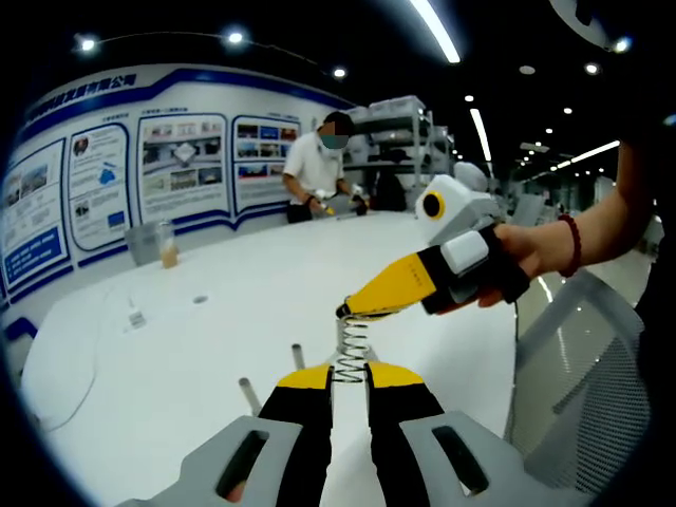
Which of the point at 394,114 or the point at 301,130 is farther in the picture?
the point at 301,130

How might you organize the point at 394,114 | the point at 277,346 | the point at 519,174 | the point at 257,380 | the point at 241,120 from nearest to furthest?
the point at 257,380
the point at 277,346
the point at 241,120
the point at 394,114
the point at 519,174

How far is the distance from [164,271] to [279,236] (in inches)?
22.74

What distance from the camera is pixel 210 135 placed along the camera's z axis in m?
1.686

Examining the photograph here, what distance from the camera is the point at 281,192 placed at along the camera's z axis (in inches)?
101.54

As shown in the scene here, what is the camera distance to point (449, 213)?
0.183m

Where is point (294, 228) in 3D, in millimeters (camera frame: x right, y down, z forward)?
(-277, -171, 1236)

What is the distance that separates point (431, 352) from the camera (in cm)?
28.8

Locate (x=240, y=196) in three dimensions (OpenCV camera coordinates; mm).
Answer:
(-1104, -665, 2158)

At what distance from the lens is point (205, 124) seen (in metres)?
1.597

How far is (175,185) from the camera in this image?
1.562 meters

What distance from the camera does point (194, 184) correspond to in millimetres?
1719

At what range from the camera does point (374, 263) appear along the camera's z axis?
0.655 metres

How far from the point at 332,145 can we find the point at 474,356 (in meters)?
1.517

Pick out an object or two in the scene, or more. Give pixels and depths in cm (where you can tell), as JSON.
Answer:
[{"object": "person", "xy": [317, 168], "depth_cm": 149.4}, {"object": "spring", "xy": [353, 354]}]

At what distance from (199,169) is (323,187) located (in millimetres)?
1300

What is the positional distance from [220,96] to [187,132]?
534 mm

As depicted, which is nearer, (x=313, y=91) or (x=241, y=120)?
(x=241, y=120)
